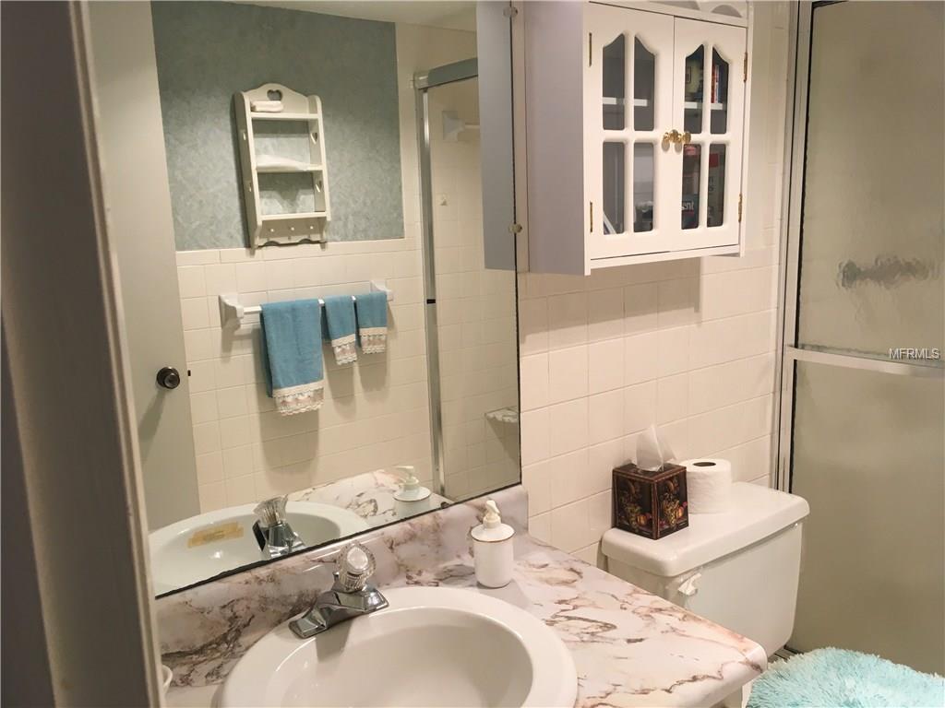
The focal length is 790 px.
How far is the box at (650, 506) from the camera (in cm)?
168.8
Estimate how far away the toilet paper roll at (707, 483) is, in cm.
180.3
